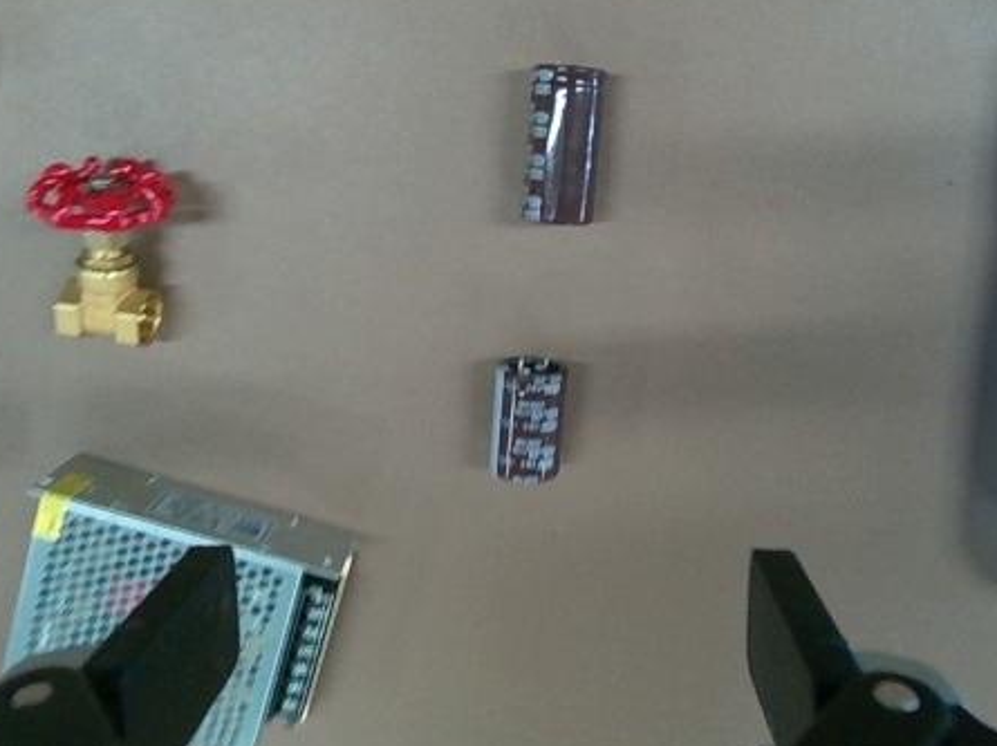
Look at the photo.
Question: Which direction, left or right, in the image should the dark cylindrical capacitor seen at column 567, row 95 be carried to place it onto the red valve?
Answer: Left.

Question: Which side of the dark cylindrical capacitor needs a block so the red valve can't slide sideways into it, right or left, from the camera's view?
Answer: Left.

